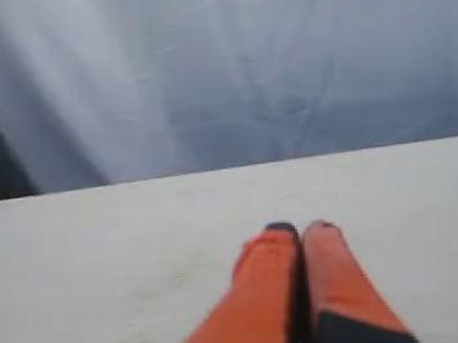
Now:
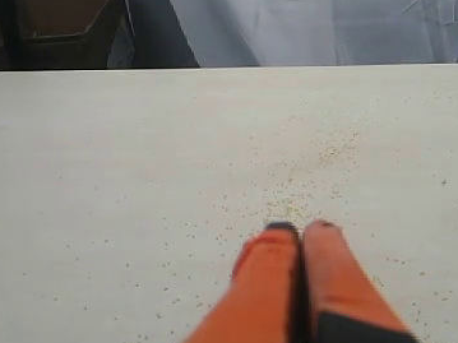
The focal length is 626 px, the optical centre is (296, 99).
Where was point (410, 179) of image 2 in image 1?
hidden
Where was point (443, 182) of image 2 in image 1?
hidden
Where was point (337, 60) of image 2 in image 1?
[178, 164]
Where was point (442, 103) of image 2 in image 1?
[273, 205]
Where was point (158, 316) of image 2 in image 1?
out of view
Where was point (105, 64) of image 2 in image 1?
out of view
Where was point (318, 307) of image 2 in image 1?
on the gripper
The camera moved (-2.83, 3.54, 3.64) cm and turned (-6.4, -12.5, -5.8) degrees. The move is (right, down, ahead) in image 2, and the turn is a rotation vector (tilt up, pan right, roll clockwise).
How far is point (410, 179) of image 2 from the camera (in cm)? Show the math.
Match in image 1: hidden, so can't triangulate
Estimated depth ~ 47.1 cm
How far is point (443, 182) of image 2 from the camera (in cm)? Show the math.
Match in image 1: hidden, so can't triangulate
Estimated depth ~ 46.6 cm
